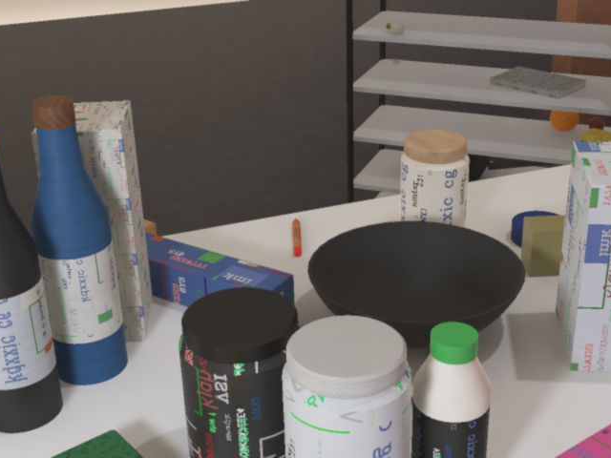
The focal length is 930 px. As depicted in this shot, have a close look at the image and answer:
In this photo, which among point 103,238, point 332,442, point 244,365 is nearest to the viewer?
point 332,442

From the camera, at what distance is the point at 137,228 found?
2.647 feet

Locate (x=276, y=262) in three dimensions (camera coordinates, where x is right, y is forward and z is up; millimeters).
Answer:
(-29, 946, -34)

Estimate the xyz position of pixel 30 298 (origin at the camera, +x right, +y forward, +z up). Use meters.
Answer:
(-0.198, 0.674, -0.050)

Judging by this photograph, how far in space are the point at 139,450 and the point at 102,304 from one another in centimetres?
12.3

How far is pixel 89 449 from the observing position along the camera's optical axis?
0.649m

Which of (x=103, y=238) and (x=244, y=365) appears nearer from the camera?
(x=244, y=365)

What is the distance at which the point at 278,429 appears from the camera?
0.627 m

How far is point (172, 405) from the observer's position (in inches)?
28.88

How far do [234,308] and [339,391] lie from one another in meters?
0.129

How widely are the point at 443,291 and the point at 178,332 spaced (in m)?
0.248

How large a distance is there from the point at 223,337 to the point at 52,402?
19.3 centimetres

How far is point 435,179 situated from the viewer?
3.038 feet

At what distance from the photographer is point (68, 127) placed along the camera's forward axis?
0.689 m

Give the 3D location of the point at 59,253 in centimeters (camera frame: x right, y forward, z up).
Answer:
(-18.6, 71.0, -1.8)

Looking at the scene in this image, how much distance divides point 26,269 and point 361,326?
0.250 m

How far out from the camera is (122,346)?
77.5 centimetres

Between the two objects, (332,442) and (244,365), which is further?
(244,365)

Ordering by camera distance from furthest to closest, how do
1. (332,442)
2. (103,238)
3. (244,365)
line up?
1. (103,238)
2. (244,365)
3. (332,442)

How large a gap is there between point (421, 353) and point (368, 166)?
1850 millimetres

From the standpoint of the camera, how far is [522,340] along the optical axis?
804 mm

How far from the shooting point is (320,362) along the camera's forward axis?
21.48 inches
